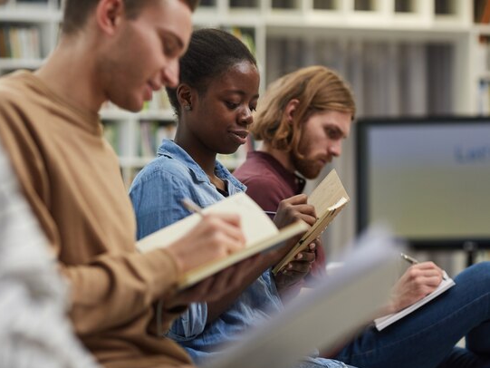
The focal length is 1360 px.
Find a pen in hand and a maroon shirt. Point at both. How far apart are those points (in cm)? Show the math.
Pen in hand: at (417, 262), depth ≈ 309.6 cm
Maroon shirt: at (273, 189), depth ≈ 294.4 cm
Difference in the image plane ≈ 37.2 cm
Depth difference = 309.6 − 294.4 = 15.2 cm
Straight-line distance = √(difference in the image plane² + depth difference²) = √(37.2² + 15.2²) = 40.2 cm
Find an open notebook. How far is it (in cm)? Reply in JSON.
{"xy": [324, 211], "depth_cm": 252.7}
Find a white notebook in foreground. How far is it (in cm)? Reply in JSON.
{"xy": [250, 227], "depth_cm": 208.2}
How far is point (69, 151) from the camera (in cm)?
200.2
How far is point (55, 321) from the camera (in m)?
1.719
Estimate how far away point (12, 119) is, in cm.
194.8
